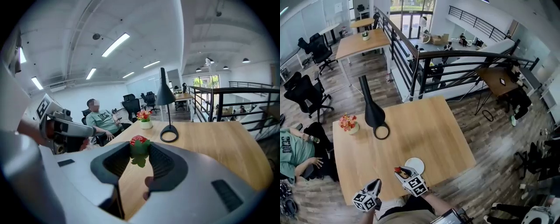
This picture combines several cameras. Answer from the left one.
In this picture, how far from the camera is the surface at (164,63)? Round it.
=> 4.0 m
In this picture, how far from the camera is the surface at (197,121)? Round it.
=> 1.4 m
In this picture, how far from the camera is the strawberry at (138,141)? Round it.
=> 0.1 m
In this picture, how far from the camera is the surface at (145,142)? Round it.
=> 0.1 m
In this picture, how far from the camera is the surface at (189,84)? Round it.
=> 4.6 m
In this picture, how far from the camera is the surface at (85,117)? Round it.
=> 1.0 m
